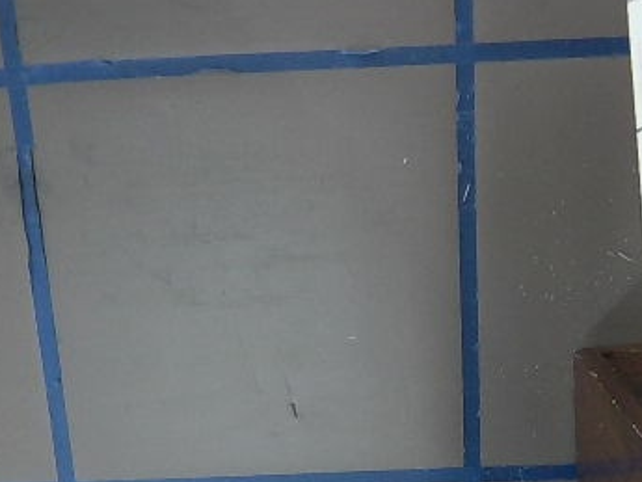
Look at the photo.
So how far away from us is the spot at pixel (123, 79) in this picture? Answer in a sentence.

Along the camera's viewing axis, the spot at pixel (123, 79) is 47.4 centimetres out.

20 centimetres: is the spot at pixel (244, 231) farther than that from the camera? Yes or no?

yes

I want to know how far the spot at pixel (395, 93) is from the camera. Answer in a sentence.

The z-distance from the camera to the spot at pixel (395, 93) is 46.3 centimetres.

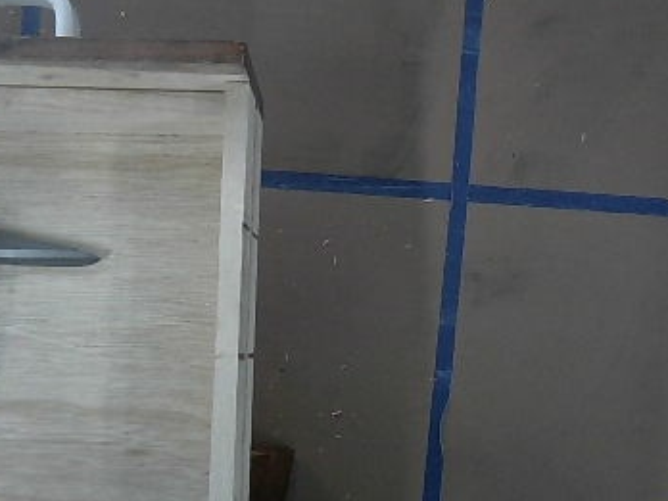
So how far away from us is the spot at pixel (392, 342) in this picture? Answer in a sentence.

Along the camera's viewing axis, the spot at pixel (392, 342) is 50.2 centimetres out.

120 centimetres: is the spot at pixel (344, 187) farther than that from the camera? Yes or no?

no

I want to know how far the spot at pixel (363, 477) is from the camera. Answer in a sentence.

The z-distance from the camera to the spot at pixel (363, 477) is 50.6 centimetres.

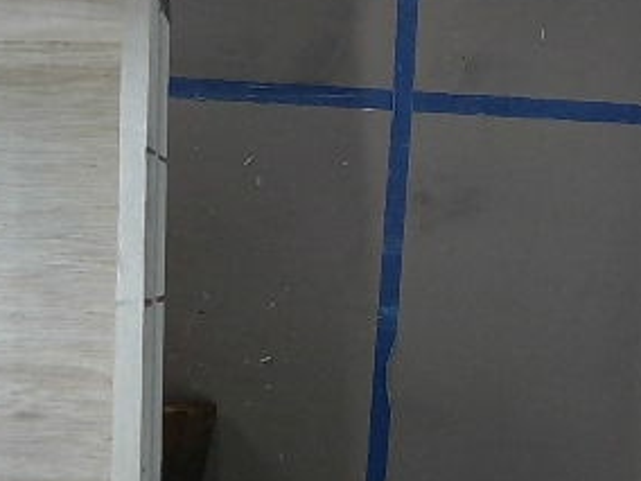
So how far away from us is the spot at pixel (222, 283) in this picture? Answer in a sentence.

Along the camera's viewing axis, the spot at pixel (222, 283) is 51.0 centimetres out.

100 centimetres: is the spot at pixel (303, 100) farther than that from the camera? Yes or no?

no

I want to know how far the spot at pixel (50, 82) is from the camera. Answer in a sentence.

The z-distance from the camera to the spot at pixel (50, 82) is 38.9 centimetres.

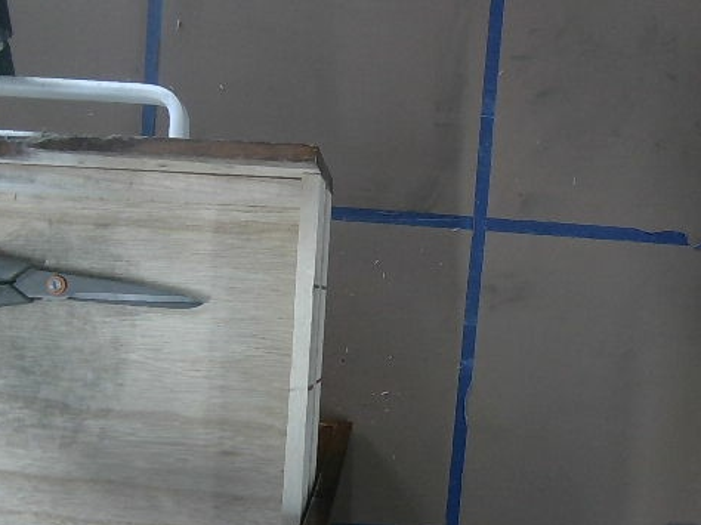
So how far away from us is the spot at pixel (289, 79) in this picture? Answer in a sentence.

Along the camera's viewing axis, the spot at pixel (289, 79) is 50.0 centimetres out.

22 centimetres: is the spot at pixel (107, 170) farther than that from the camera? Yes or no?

yes

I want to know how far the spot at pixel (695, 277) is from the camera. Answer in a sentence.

The z-distance from the camera to the spot at pixel (695, 277) is 48.7 centimetres.

